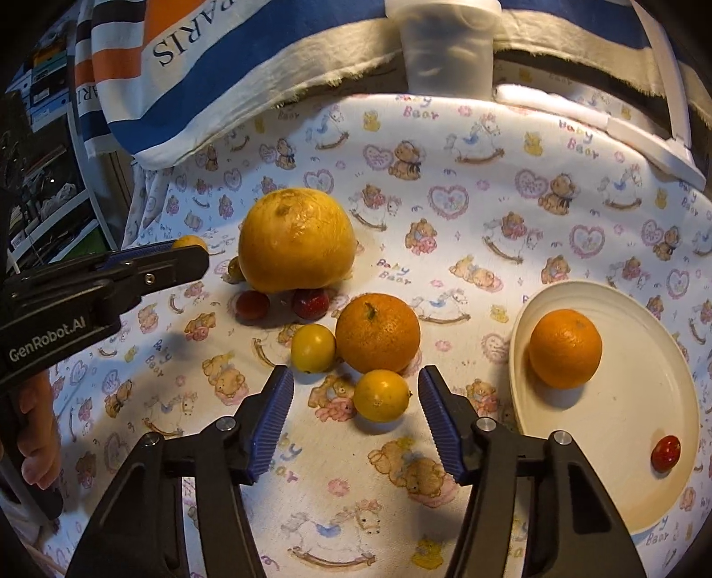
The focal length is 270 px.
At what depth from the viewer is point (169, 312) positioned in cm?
21.6

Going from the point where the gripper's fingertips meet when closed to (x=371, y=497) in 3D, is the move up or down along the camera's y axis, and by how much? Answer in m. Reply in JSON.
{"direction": "down", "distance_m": 0.058}

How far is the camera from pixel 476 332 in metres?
0.177

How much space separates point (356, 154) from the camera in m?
0.222

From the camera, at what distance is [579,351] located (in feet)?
0.358

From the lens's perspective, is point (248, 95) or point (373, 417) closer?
point (373, 417)

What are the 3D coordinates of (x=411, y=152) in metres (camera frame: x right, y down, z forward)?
(0.045, -0.122, 0.198)

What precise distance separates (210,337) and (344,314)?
0.115 meters

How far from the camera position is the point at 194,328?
19.8cm

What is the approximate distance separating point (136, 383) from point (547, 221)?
1.170 feet

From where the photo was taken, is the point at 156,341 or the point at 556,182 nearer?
the point at 556,182

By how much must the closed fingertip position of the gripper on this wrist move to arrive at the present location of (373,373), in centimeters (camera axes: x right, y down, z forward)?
(0.8, 0.0, 0.5)

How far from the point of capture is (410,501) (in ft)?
0.338

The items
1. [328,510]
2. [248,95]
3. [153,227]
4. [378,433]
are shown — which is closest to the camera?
[328,510]

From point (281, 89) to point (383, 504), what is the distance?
0.294 metres

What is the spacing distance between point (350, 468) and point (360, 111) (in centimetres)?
25.5

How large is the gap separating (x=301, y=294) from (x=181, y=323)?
0.117 m

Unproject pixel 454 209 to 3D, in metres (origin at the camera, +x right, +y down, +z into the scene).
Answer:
(0.085, -0.078, 0.216)

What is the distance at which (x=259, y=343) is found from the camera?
18.4cm

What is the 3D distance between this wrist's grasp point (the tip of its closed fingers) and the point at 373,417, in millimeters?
23

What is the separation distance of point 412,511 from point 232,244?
0.311 meters

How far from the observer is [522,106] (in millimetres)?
154

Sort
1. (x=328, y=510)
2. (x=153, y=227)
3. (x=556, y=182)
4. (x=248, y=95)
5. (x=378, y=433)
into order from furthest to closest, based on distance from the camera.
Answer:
(x=153, y=227)
(x=248, y=95)
(x=556, y=182)
(x=378, y=433)
(x=328, y=510)

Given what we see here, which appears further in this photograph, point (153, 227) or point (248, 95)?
point (153, 227)

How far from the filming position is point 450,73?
152 mm

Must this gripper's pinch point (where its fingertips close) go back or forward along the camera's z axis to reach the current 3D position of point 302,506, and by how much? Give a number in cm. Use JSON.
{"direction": "back", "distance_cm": 2.5}

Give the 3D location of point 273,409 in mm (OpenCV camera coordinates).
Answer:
(-29, 38, 88)
